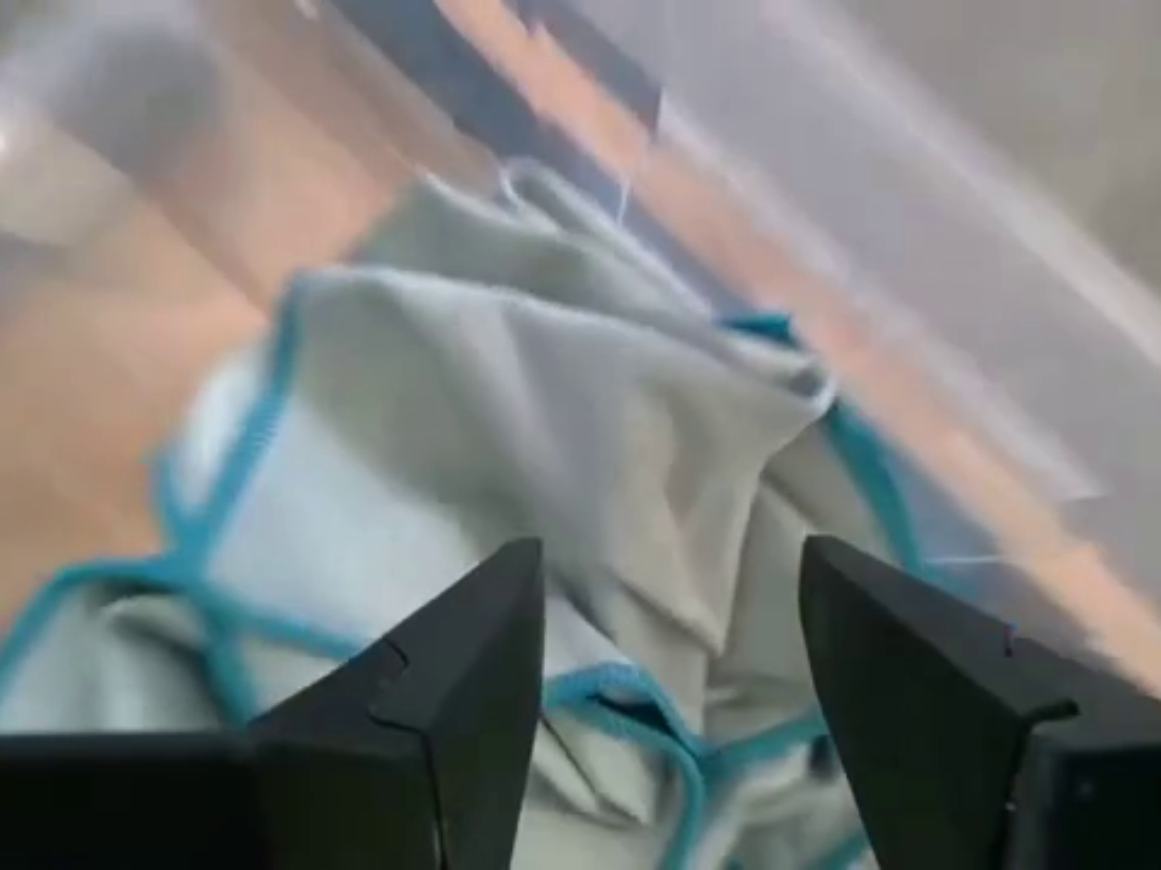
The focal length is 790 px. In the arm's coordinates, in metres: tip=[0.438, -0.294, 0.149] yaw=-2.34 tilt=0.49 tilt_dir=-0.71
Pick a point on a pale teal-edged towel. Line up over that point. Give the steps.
Pale teal-edged towel: at (547, 484)
Going straight down, the gripper lands at: (666, 562)
Gap right in the picture ~ -0.025 m
Gap up in the picture ~ 0.015 m
Picture right, in the arm's axes = (cos(yaw), sin(yaw)) = (cos(-2.34), sin(-2.34)) = (-0.696, -0.718)
Picture up, in the arm's axes = (-sin(yaw), cos(yaw)) = (0.718, -0.696)
Move = gap right * picture right + gap up * picture up = -0.025 * (-0.696, -0.718) + 0.015 * (0.718, -0.696) = (0.028, 0.008) m
Target = tip + move = (0.438, -0.294) + (0.028, 0.008) = (0.466, -0.286) m
Distance to move = sqrt(0.028**2 + 0.008**2) = 0.029 m
Lined up before moving (within 0.02 m)? 0.029 >= 0.02, so no
